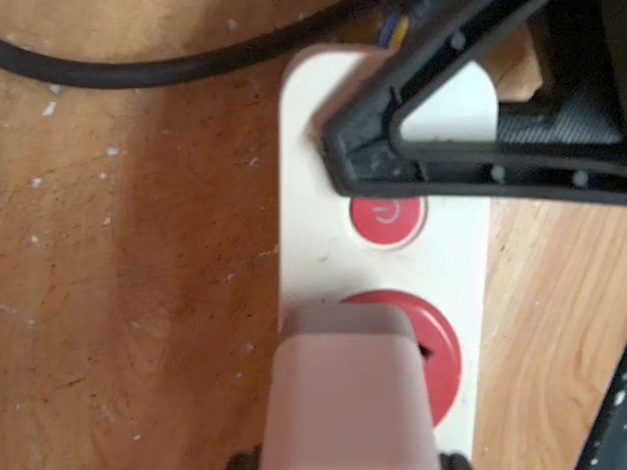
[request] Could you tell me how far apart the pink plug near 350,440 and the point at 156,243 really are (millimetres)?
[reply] 118
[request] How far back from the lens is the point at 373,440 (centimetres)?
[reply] 8.1
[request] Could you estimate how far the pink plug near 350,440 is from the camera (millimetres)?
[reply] 81
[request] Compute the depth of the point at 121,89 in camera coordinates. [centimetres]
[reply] 17.0
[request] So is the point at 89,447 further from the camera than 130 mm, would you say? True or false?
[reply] true
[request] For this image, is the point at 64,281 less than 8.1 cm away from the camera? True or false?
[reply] false
